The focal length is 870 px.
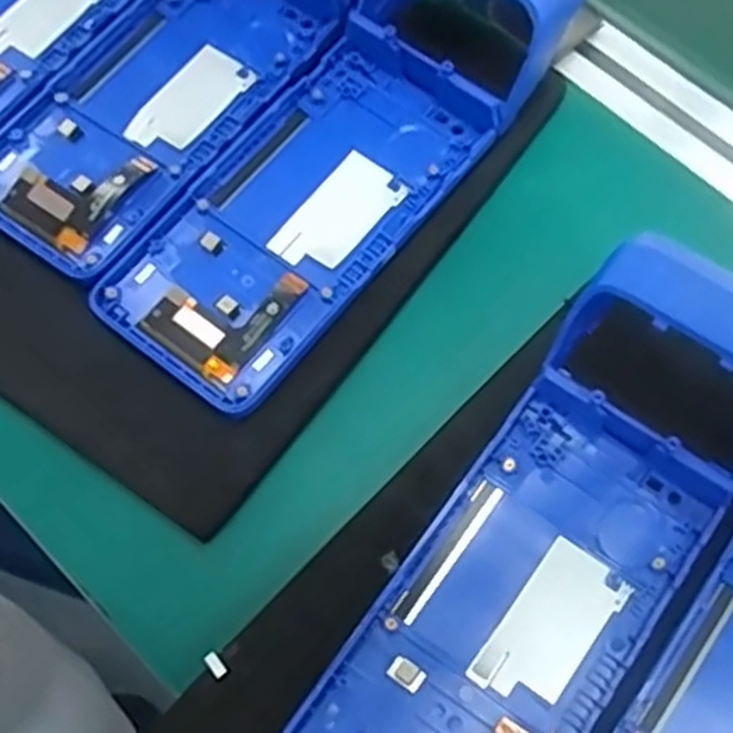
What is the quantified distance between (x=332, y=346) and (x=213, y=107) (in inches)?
4.81

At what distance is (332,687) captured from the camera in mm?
280

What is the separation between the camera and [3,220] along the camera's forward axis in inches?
14.61

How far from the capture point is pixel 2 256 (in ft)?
1.210

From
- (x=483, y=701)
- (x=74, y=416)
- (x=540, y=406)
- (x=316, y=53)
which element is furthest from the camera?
(x=316, y=53)

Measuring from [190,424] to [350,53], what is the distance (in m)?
0.176

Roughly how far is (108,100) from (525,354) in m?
0.212

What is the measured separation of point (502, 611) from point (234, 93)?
9.64 inches

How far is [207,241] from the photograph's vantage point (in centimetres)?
35.3

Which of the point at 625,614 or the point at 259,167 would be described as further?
the point at 259,167

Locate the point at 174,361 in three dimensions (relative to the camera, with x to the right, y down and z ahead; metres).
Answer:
(-0.073, -0.001, 0.338)

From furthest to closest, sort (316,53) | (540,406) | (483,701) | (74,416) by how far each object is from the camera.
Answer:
(316,53) → (74,416) → (540,406) → (483,701)

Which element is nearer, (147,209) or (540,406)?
(540,406)

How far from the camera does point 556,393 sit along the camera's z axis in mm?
314

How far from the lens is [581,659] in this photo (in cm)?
27.9

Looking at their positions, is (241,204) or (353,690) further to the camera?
(241,204)

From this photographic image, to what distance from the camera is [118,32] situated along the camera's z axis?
410 mm

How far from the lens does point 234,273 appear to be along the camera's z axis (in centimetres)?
35.0

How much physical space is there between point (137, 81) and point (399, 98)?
11.5 cm

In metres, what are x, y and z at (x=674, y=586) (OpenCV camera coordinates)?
(0.104, 0.074, 0.284)

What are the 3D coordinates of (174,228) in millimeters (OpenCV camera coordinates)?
(-76, -54, 359)

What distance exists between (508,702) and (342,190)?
0.209 meters

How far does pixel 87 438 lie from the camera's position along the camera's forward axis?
347 mm
